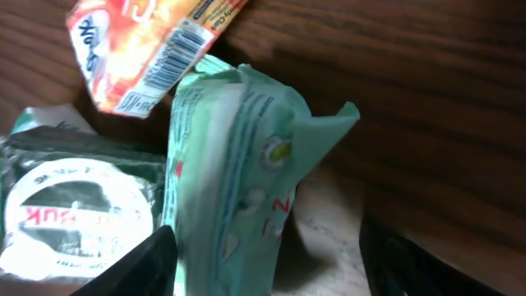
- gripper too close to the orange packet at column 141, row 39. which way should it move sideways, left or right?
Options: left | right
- right
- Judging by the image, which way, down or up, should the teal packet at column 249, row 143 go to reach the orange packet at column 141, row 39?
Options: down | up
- up
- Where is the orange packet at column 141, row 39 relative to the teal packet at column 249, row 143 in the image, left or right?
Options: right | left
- left
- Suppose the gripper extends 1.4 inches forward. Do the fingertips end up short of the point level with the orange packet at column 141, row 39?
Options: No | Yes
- No
